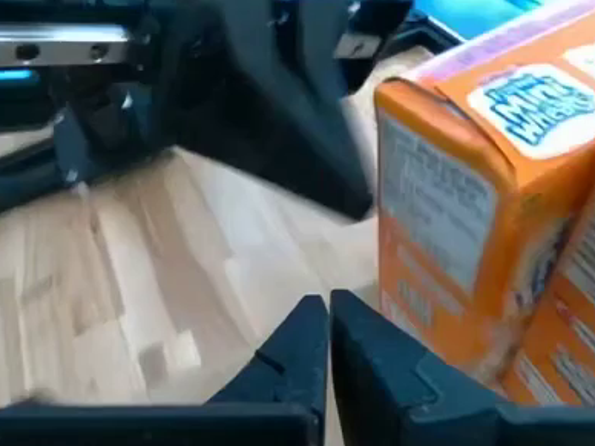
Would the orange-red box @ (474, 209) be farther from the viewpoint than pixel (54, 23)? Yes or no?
no
